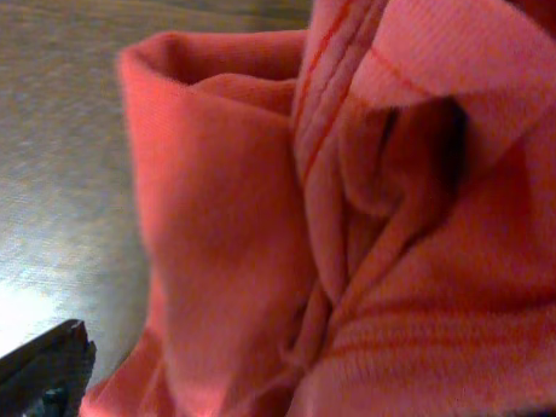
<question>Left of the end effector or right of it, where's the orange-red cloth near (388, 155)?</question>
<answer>right</answer>
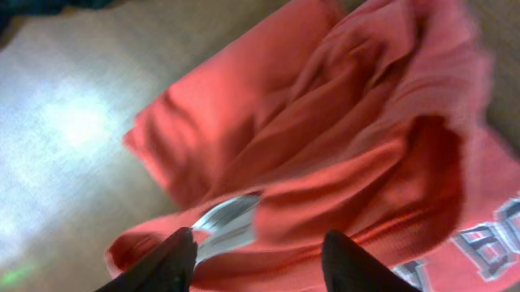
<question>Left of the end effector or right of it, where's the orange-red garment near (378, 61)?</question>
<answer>right</answer>
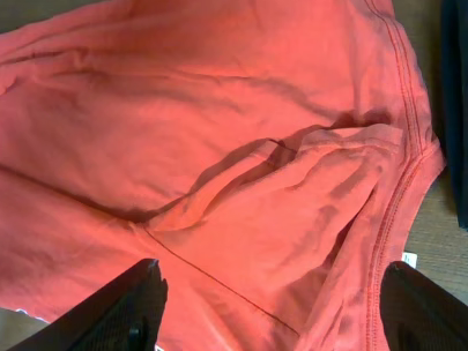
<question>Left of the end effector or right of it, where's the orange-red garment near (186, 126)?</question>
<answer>left</answer>
